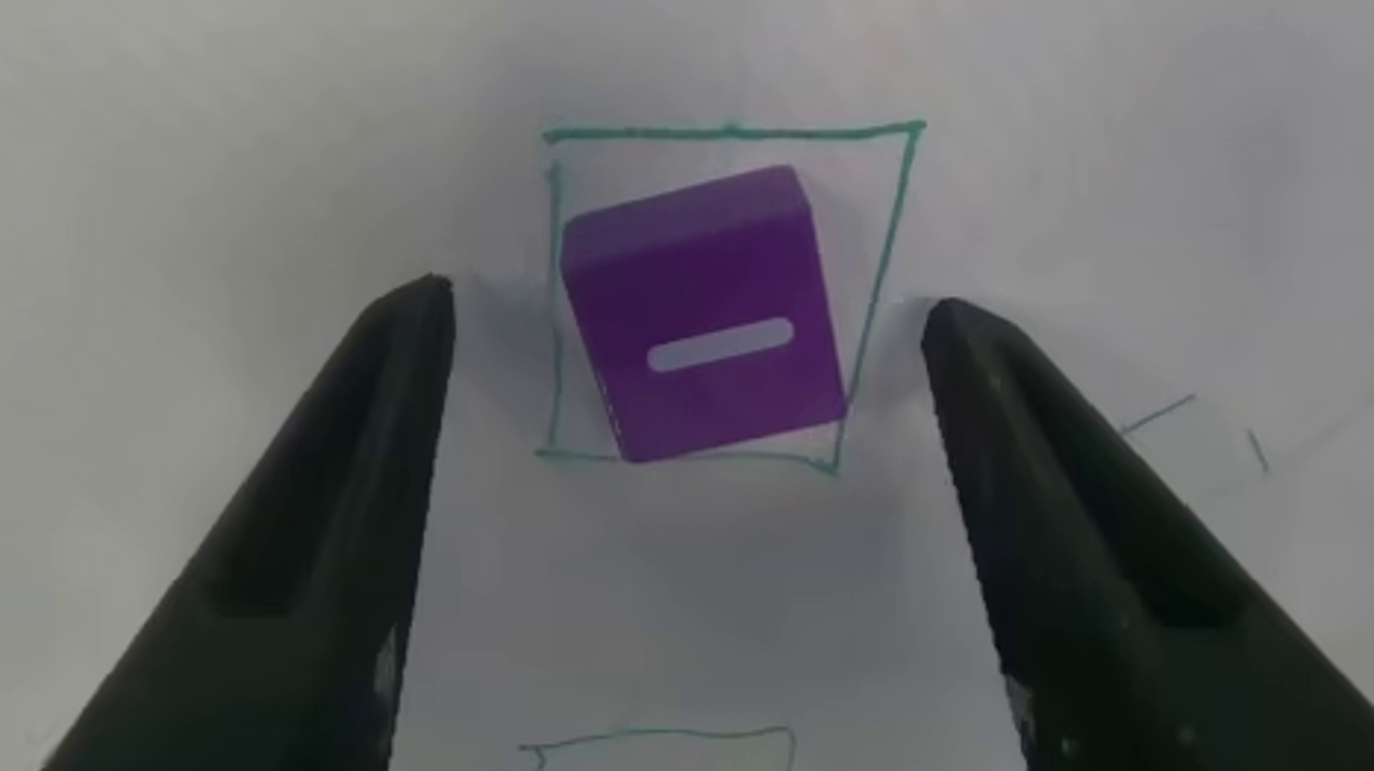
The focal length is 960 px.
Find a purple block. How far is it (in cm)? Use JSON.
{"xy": [689, 263], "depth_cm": 10.9}
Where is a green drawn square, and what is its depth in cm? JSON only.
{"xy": [728, 133], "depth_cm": 11.9}
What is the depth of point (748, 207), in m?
0.111
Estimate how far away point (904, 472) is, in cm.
14.5
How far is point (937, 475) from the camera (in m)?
0.146
